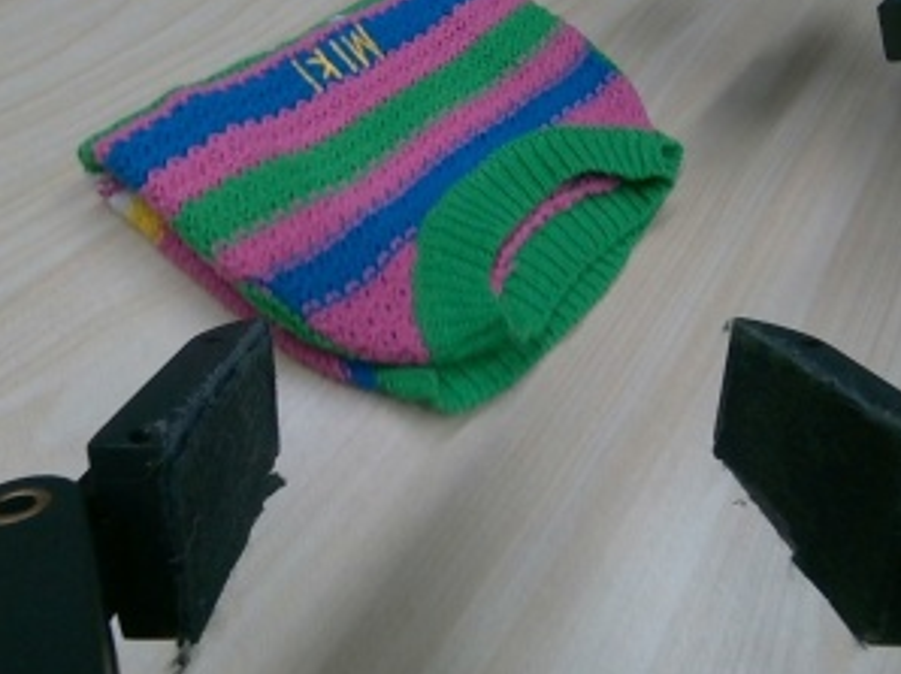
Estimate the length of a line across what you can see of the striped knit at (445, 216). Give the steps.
Real size ≈ 12.7 cm
Endpoints: (278, 49), (562, 334)
Size in pixels = √((562 − 278)² + (334 − 49)²) = 402 px
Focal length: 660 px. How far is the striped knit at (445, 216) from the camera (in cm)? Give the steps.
Distance = focal length × real size ÷ size in pixels = 660 × 12.7 ÷ 402 = 20.9 cm
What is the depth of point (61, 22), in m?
0.240
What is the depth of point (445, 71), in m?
0.228
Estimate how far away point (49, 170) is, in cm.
20.2
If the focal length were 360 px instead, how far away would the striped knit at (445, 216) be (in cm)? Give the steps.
Distance = focal length × real size ÷ size in pixels = 360 × 12.7 ÷ 402 = 11.4 cm
